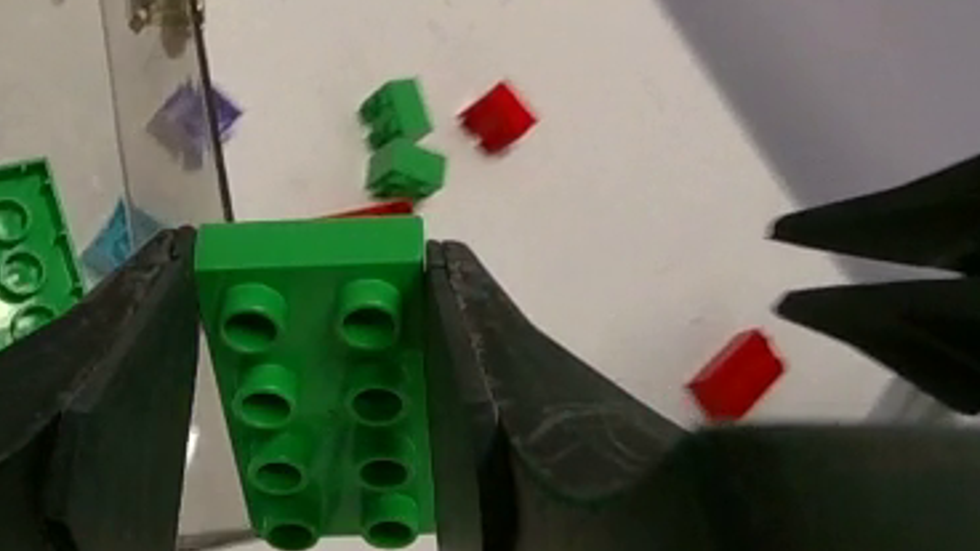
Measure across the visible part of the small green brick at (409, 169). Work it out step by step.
Physical size ~ 4.0 cm
Edges: (368, 169), (443, 169)
Apparent size = 443 - 368 = 75 px
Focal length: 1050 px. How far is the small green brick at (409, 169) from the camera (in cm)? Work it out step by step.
Distance = focal length * physical size / apparent size = 1050 * 4.0 / 75 = 56.0 cm
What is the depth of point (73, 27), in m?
0.525
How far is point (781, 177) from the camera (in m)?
0.799
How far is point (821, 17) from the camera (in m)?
0.723
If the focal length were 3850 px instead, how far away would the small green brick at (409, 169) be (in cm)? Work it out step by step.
Distance = focal length * physical size / apparent size = 3850 * 4.0 / 75 = 205.3 cm
